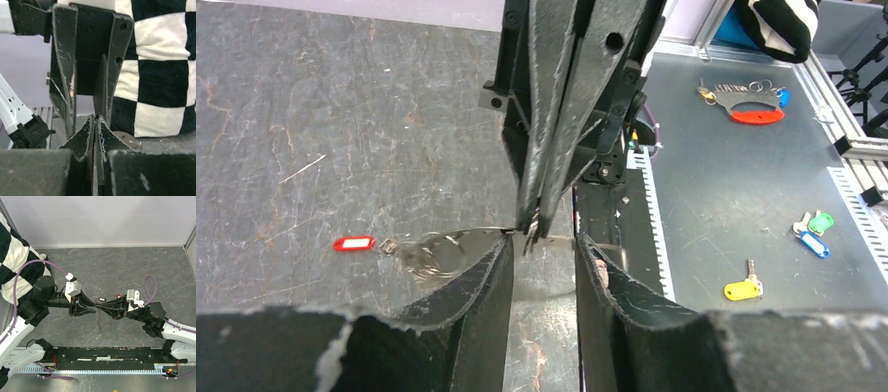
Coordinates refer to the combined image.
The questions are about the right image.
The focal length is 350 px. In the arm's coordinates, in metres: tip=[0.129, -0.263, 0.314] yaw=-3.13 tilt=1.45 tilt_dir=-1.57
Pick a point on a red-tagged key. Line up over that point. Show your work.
Red-tagged key: at (353, 243)
Going straight down, the gripper lands at: (542, 240)
Offset right in the image ~ -0.220 m
Offset up in the image ~ 0.129 m
Image right, in the arm's axes = (cos(yaw), sin(yaw)) = (cos(-3.13), sin(-3.13)) = (-1.000, -0.012)
Image up, in the arm's axes = (-sin(yaw), cos(yaw)) = (0.012, -1.000)
Move = offset right * image right + offset up * image up = -0.220 * (-1.000, -0.012) + 0.129 * (0.012, -1.000) = (0.222, -0.126) m
Target = tip + move = (0.129, -0.263) + (0.222, -0.126) = (0.351, -0.389) m
Length of the move = sqrt(0.222**2 + (-0.126)**2) = 0.255 m
Lined up before moving (within 0.02 m)? 0.255 >= 0.02, so no
